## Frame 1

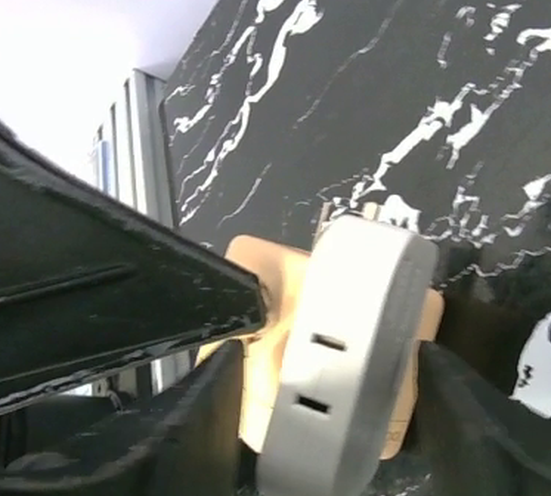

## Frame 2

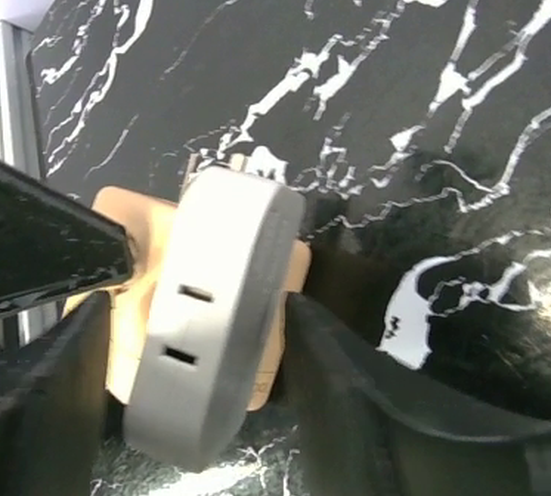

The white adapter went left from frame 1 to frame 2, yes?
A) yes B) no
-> A)
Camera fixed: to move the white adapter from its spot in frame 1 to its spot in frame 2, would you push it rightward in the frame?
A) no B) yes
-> A)
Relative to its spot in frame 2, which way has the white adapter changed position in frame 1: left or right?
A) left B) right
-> B)
